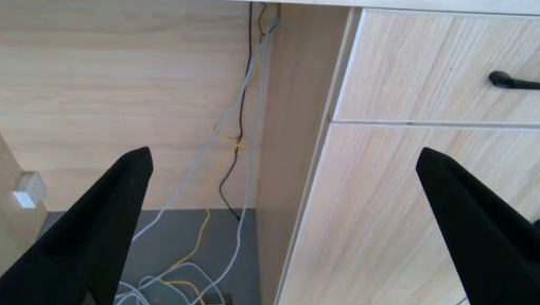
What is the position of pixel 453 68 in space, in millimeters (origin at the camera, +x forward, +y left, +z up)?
(381, -194, 87)

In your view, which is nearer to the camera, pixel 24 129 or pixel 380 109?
pixel 380 109

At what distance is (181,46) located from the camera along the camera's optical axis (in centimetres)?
88.4

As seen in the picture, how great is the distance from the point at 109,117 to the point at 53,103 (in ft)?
0.48

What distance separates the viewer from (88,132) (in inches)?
41.07

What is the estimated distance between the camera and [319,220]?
0.56 meters

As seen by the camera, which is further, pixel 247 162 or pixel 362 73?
pixel 247 162

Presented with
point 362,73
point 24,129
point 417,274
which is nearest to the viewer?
point 362,73

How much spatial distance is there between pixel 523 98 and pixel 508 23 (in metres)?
0.11

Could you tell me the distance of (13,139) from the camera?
3.420ft

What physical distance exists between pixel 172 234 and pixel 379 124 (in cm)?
99.6

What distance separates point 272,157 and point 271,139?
48 millimetres

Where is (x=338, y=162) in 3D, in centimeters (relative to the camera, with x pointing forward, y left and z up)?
(46.7, -9.2, -1.4)

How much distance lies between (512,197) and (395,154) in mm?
237

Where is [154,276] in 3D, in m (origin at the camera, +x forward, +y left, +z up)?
(1.139, 0.375, -0.409)

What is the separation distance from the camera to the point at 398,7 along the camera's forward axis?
1.079 ft

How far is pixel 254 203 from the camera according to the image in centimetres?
131.8

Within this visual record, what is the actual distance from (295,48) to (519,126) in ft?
1.09

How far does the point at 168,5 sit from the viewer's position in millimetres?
820

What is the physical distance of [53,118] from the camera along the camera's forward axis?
1.00 m

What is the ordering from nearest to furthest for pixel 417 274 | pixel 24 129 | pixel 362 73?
1. pixel 362 73
2. pixel 417 274
3. pixel 24 129

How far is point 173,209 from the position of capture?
4.303 feet

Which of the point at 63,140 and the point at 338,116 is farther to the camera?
the point at 63,140
